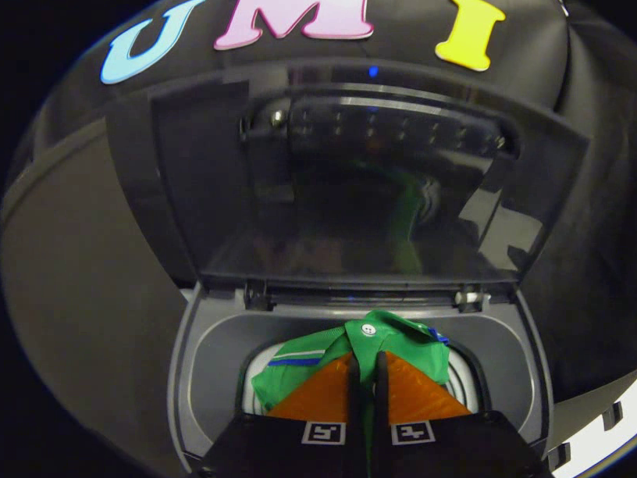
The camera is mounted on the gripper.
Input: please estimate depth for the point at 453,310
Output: approximately 250 millimetres
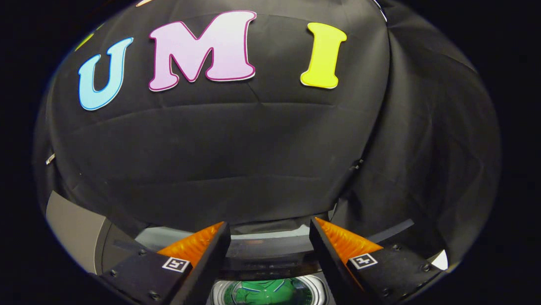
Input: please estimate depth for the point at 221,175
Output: approximately 618 millimetres
